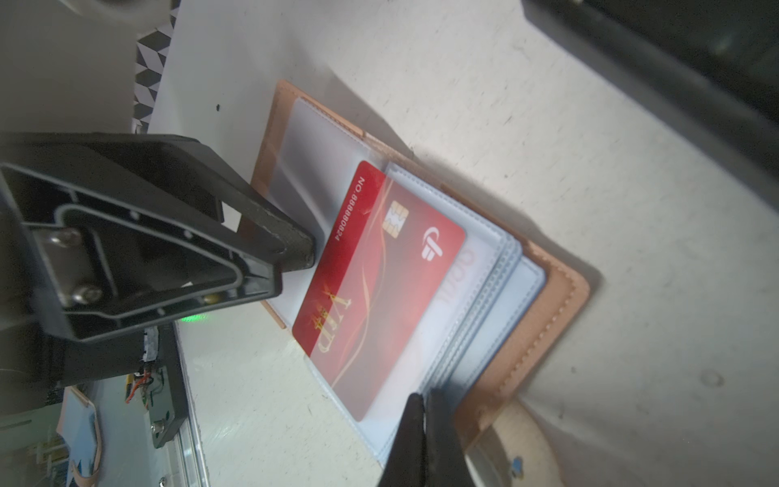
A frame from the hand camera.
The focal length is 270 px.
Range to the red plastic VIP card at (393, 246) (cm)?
Around 10.4 centimeters

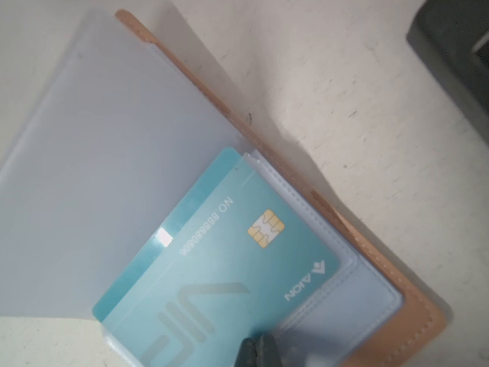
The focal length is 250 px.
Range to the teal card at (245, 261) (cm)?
Around 9.2 centimeters

